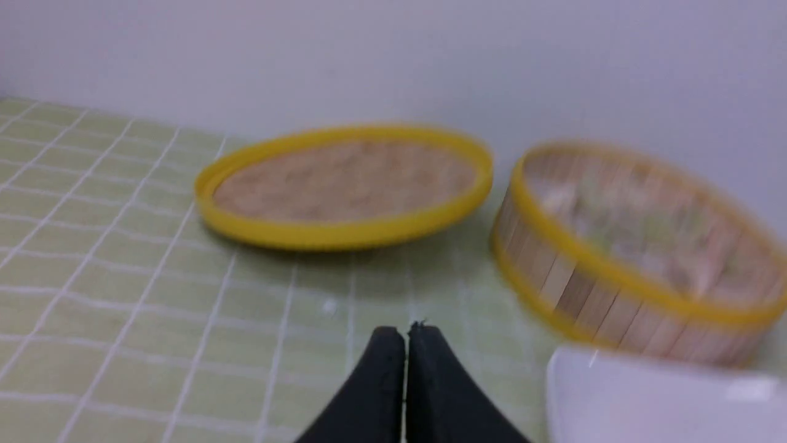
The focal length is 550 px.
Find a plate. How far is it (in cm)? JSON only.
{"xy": [359, 234], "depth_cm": 38.4}
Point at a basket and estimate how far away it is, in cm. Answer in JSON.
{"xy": [618, 311], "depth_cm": 42.8}
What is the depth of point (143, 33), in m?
0.56
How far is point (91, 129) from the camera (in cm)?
56.3
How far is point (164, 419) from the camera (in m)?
0.31
